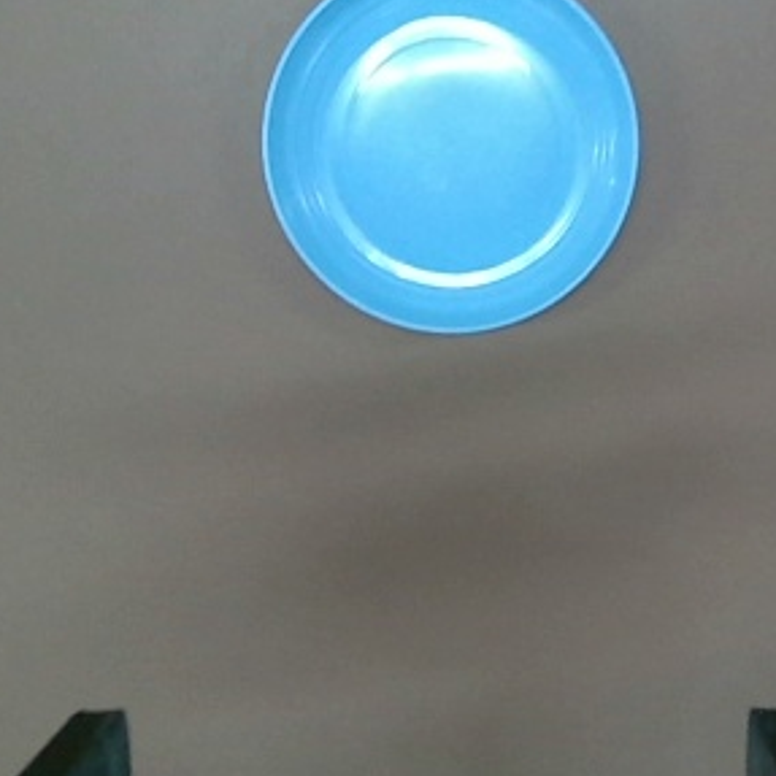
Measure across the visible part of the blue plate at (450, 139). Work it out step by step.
Actual span ≈ 19.9 cm
Edges: (263, 143), (639, 143)
Span in the image = 639 − 263 = 376 px
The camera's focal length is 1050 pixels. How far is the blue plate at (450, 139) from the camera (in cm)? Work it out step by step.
Depth = focal length × actual span / span in the image = 1050 × 19.9 / 376 = 55.6 cm
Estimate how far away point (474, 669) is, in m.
0.64
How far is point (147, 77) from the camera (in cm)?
56.2
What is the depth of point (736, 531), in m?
0.62
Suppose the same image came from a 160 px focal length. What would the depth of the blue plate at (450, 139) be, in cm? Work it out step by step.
Depth = focal length × actual span / span in the image = 160 × 19.9 / 376 = 8.5 cm
